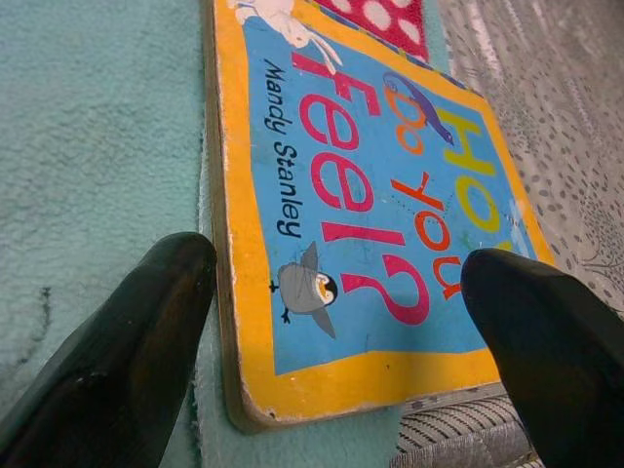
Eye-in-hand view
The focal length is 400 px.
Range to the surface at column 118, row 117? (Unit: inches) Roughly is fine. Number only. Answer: 4
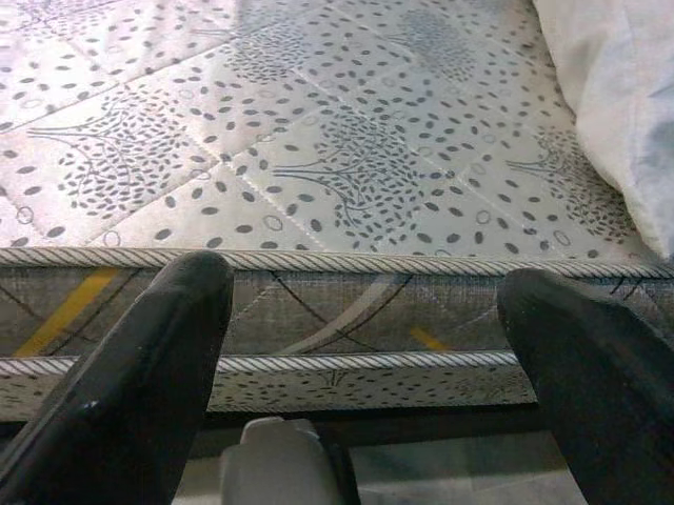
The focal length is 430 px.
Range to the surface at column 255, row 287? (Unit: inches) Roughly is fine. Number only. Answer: 9
